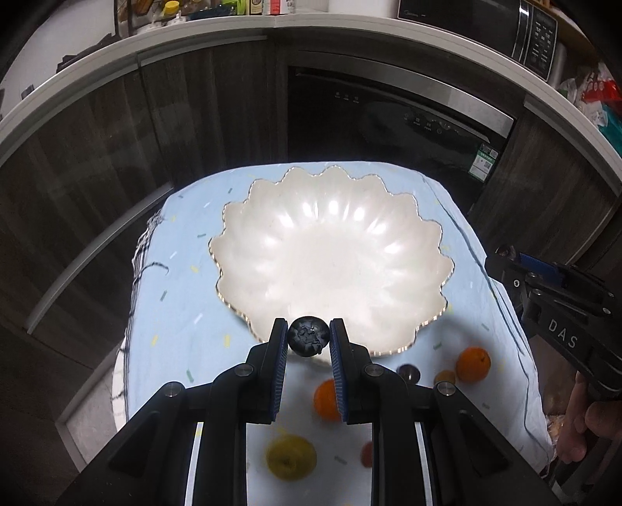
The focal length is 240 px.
Keeping the pale blue cloth seen at x=201, y=338 where it is, which way must the white bowl seen at x=327, y=245 be moved to reach it, right or left?
Answer:
left
The white bowl seen at x=327, y=245 is where the blueberry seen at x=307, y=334 needs to go. Does it have to move closer to the camera or farther from the camera?
Answer:
farther
In the wrist camera image, does the pale blue cloth seen at x=201, y=338 need to be moved right or left to be at the blueberry?
Answer:
right
To drag the blueberry across to the yellow-green fruit seen at x=290, y=455, does it go up or down in the image?
Answer:
down
In the image, is the white bowl seen at x=327, y=245 up or down from the pale blue cloth seen at x=201, y=338?
Answer:
up
